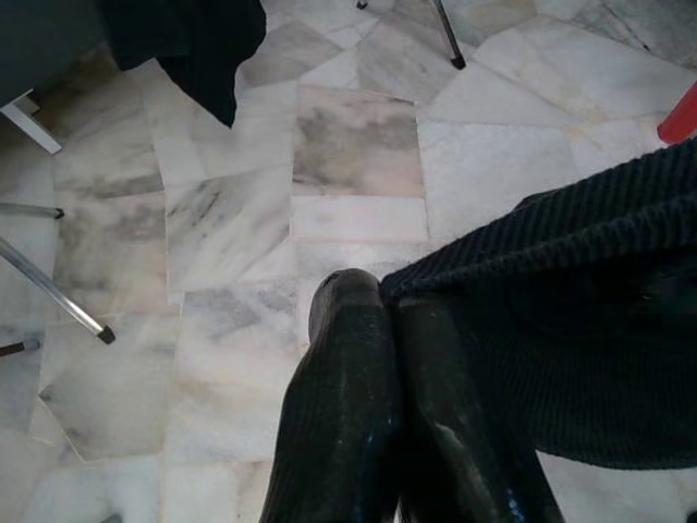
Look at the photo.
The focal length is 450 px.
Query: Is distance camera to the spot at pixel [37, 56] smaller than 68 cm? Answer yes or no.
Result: no
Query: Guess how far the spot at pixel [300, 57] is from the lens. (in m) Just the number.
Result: 1.162
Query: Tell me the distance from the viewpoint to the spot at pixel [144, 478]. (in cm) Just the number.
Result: 78.0
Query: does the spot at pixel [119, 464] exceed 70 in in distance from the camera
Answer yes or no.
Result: no
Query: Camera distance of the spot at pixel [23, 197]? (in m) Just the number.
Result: 1.119
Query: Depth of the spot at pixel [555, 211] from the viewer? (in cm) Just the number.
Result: 6.9
